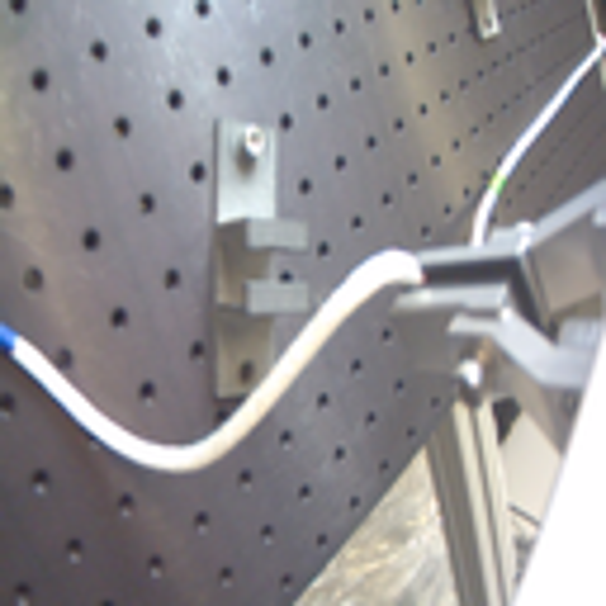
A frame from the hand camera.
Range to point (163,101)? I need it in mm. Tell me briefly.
Looking through the camera, point (163,101) is about 181mm away.
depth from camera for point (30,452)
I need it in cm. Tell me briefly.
From where the picture was taken, point (30,452) is about 15.3cm away.
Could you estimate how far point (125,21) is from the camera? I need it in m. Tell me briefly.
From the lens, point (125,21) is about 0.170m away.
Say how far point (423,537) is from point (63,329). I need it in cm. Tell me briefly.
The real-world distance between point (423,537) and point (63,329) is approximately 41.6cm.
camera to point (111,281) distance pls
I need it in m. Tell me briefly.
In this image, the depth of point (111,281) is roughly 0.171m.
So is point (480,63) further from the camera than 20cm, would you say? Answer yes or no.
Yes.
